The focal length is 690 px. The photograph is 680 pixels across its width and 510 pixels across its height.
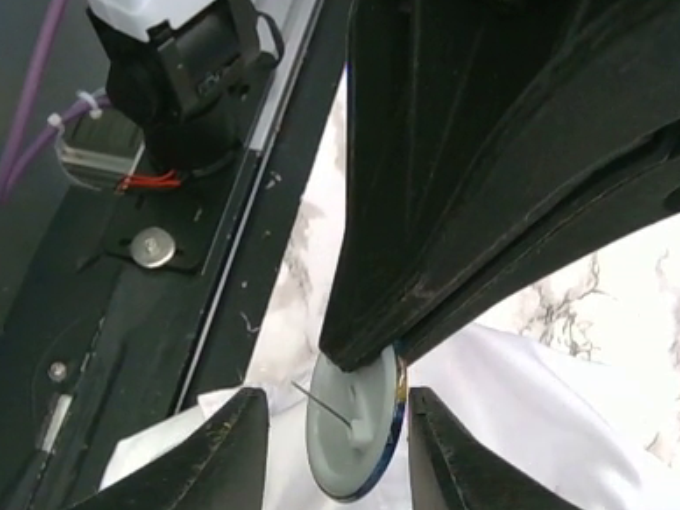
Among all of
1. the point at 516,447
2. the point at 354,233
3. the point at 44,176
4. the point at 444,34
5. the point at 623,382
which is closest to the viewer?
the point at 444,34

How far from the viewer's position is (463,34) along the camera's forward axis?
0.125 metres

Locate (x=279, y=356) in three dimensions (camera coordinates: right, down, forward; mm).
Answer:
(-38, 65, 439)

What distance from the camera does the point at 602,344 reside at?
43.8cm

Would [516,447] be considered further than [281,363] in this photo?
No

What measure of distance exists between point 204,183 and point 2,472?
0.750ft

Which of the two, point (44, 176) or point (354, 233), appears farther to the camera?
point (44, 176)

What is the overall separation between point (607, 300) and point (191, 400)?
0.279 meters

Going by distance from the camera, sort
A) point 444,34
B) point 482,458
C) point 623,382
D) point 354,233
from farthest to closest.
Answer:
point 623,382
point 354,233
point 444,34
point 482,458

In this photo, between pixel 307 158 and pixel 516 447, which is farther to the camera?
pixel 307 158

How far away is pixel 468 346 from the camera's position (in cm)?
28.7

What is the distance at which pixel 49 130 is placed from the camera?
1.716ft

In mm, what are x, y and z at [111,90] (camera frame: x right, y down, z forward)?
(-137, -98, 425)

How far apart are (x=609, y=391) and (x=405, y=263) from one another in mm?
241

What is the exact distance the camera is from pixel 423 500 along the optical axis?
0.106 metres

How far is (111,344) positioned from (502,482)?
393mm

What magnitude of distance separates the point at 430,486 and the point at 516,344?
20.8cm

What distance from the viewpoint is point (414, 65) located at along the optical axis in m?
0.125

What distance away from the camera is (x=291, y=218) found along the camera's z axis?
493 mm

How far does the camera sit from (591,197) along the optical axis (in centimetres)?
10.7

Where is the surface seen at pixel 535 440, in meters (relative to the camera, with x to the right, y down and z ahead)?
(0.091, 0.086, 0.311)

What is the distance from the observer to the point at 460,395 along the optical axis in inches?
11.29

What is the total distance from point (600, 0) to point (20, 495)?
0.415 meters
